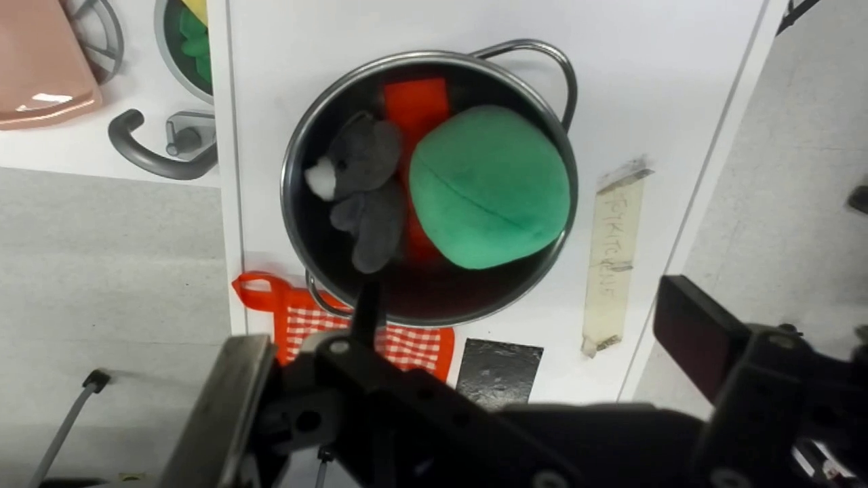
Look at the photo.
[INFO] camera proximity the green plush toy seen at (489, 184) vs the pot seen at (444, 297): The green plush toy.
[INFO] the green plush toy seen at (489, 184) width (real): 5.9 centimetres.
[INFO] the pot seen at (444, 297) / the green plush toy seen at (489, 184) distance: 7.5 centimetres.
